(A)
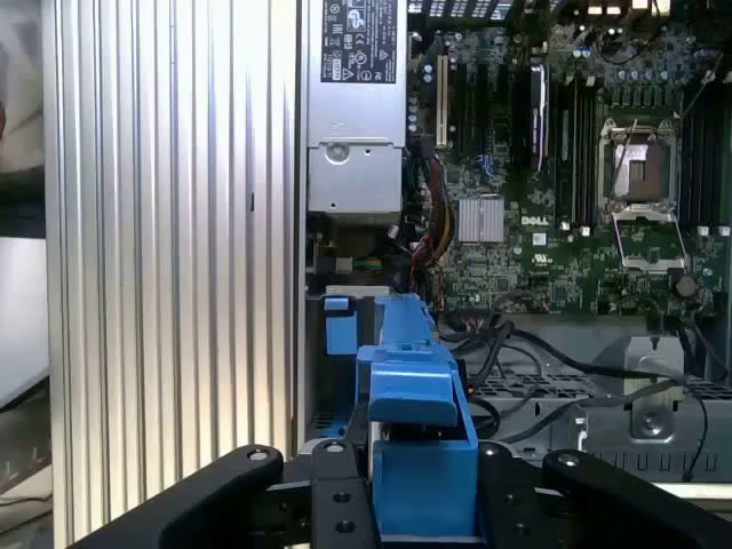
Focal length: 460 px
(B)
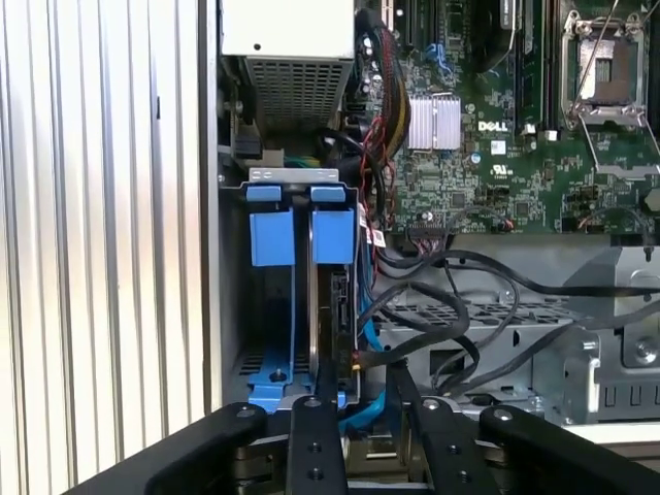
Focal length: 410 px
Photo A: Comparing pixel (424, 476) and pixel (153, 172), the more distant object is pixel (153, 172).
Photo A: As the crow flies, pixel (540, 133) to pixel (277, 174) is 25 cm.
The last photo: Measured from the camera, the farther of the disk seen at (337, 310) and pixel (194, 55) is pixel (194, 55).
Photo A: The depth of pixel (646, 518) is 8 cm.
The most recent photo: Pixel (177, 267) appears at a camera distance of 35 cm.
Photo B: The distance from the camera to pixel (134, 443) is 34 cm.
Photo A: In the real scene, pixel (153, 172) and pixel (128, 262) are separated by 10 cm, point to point.
